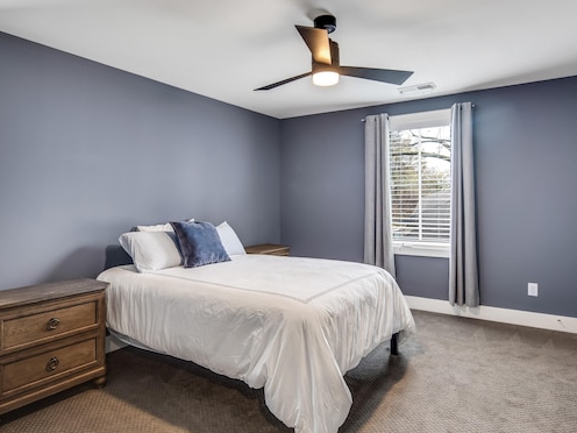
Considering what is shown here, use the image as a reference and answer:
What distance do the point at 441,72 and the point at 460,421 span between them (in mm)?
2892

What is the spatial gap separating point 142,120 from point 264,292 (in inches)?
91.0

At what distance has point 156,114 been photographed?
12.3ft

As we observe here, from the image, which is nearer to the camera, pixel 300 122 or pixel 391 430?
pixel 391 430

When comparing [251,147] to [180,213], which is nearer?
[180,213]

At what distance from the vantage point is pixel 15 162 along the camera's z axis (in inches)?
109

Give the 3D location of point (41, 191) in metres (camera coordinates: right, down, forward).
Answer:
(-1.84, -0.19, 2.90)

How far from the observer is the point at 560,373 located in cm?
270

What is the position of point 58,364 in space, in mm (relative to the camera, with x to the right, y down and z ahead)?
(-1452, 941, 2439)

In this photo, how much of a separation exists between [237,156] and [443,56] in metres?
2.58

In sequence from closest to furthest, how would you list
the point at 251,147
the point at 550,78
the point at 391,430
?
the point at 391,430, the point at 550,78, the point at 251,147

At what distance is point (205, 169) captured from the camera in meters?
4.28

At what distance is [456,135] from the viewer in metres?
4.02

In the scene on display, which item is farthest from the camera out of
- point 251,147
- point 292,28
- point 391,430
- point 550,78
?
point 251,147

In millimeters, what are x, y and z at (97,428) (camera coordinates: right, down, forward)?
(-1080, 1203, 2165)

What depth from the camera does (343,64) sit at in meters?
3.27

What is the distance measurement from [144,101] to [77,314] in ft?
6.74

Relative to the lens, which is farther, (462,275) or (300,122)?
(300,122)

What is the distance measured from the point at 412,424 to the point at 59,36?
11.4 feet

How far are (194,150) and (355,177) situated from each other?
2014 millimetres

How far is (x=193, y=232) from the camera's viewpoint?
3312mm

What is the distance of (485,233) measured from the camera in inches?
157

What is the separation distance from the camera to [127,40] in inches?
111
